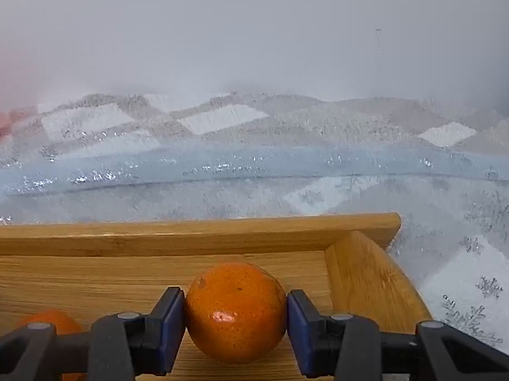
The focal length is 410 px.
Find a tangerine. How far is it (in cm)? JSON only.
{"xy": [236, 304], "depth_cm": 13.0}
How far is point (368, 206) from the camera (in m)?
0.271
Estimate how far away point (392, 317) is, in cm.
15.9
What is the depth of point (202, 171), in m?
0.303
